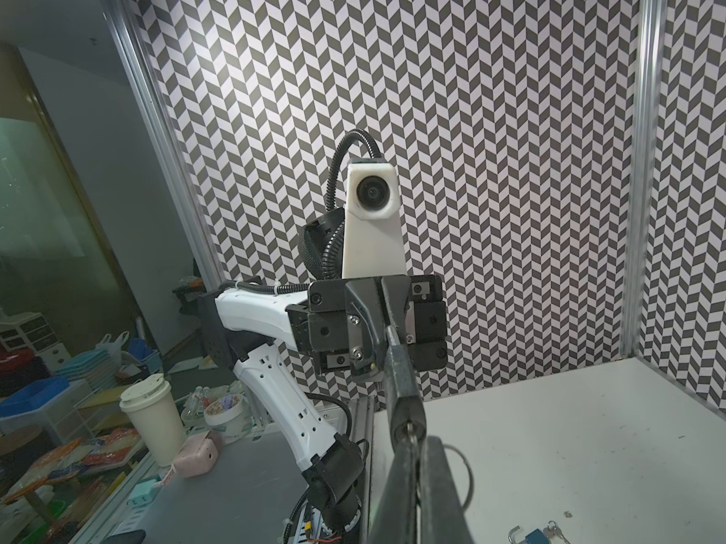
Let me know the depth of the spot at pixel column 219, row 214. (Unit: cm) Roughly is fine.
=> about 74cm
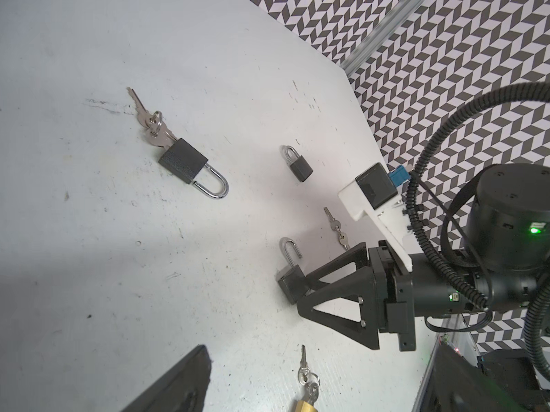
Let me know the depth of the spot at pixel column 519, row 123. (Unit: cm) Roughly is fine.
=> about 45cm
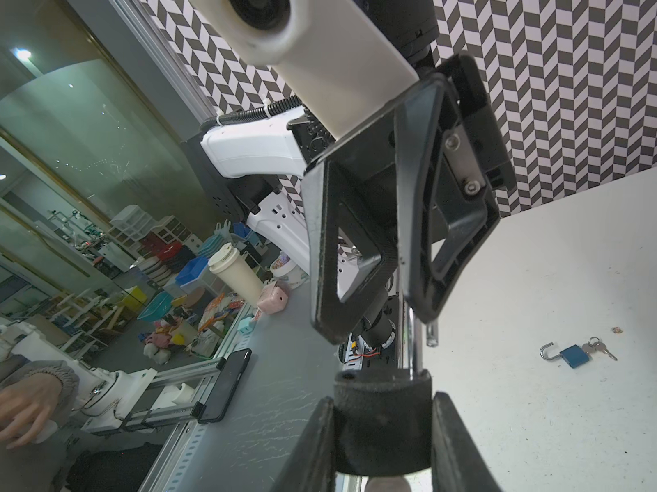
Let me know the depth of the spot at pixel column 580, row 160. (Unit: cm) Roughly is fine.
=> about 54cm
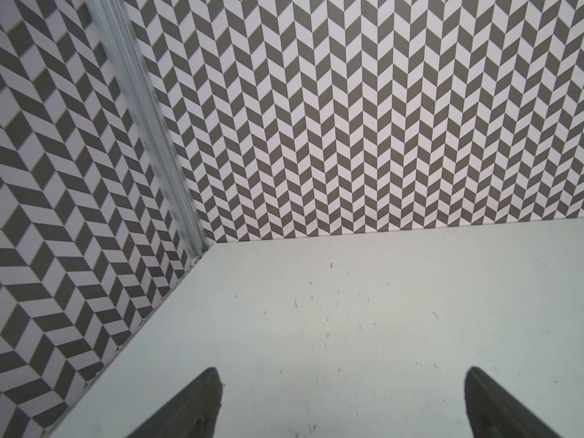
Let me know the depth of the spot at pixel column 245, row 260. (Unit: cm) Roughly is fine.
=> about 46cm
